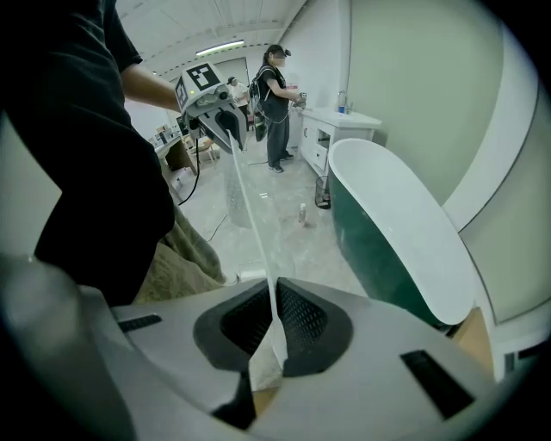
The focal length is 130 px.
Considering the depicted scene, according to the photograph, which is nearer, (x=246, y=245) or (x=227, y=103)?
(x=227, y=103)

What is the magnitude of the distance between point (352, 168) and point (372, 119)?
0.687 m

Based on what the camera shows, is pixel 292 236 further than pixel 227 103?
Yes

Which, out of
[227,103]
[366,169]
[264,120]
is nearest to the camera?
[227,103]

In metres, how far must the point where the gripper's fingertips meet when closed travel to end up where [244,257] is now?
1.014

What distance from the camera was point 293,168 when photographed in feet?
5.938

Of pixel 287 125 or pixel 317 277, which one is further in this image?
pixel 287 125

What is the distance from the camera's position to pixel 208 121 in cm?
19.9

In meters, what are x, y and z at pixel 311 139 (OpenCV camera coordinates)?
(0.387, -0.856, 1.351)

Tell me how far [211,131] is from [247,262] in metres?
0.981

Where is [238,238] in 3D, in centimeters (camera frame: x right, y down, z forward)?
(-36.1, 21.4, 116.4)

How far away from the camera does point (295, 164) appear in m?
1.884

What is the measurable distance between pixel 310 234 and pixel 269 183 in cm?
86.6

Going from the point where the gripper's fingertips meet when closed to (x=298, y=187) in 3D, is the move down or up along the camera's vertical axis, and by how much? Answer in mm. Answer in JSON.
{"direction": "up", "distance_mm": 384}

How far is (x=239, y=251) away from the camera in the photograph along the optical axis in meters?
1.078

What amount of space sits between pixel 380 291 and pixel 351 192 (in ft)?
2.022

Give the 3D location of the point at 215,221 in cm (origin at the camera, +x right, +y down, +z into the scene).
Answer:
(-65.0, 7.3, 130.3)

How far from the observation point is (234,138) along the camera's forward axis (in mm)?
240

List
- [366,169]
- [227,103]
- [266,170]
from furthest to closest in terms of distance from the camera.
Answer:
[266,170] → [366,169] → [227,103]

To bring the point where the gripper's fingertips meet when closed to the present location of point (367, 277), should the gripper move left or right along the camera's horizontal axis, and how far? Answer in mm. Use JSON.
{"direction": "right", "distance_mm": 594}

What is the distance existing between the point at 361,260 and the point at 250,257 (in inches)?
32.02

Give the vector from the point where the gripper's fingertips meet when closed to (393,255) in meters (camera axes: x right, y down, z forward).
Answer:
(0.506, 0.121, 0.330)

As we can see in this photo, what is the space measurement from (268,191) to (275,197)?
13.9 centimetres

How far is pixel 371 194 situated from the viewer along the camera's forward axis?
887mm

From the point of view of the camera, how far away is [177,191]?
68.34 inches

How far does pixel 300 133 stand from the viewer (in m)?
1.552

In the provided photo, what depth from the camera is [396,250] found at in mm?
421
